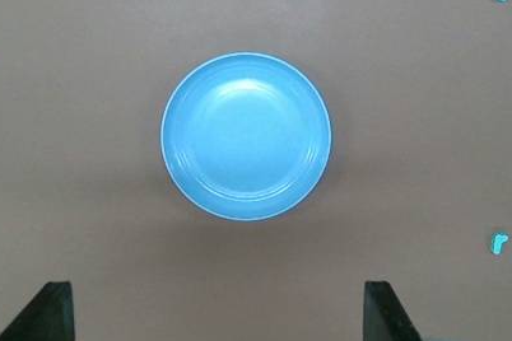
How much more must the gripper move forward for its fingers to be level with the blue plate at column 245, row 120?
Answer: 430 mm
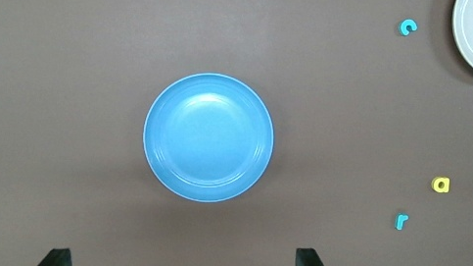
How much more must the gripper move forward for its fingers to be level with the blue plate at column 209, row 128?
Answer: 433 mm
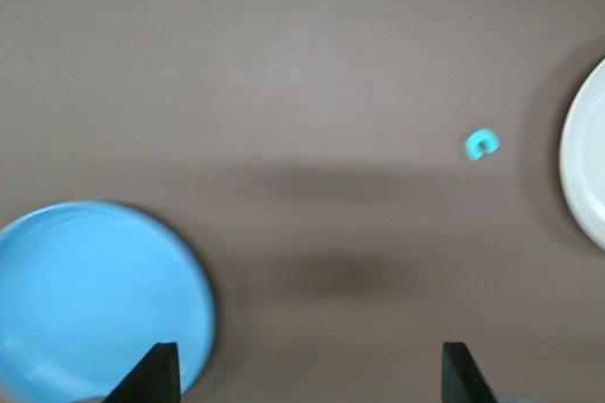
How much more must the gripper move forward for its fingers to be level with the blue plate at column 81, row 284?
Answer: 220 mm
